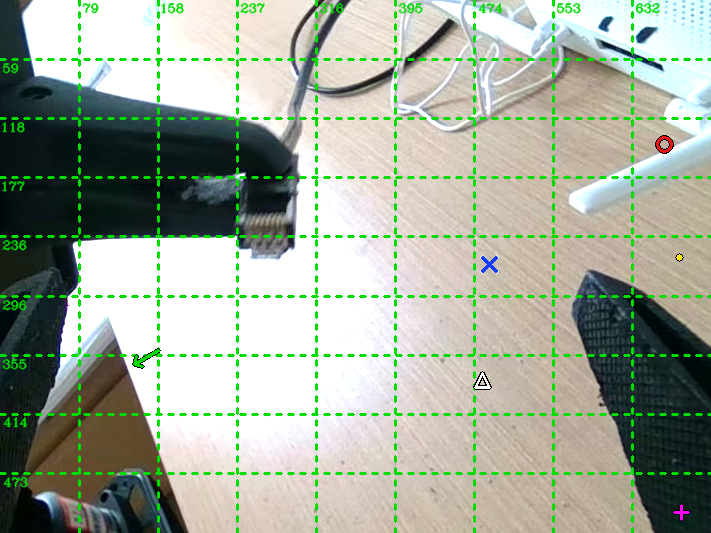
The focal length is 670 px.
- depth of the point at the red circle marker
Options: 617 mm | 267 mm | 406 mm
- 406 mm
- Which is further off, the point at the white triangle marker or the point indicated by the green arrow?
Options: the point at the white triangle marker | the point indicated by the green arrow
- the point indicated by the green arrow
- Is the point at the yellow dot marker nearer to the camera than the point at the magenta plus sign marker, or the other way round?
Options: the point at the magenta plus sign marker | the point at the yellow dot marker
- the point at the magenta plus sign marker
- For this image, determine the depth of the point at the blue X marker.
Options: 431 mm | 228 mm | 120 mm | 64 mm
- 431 mm
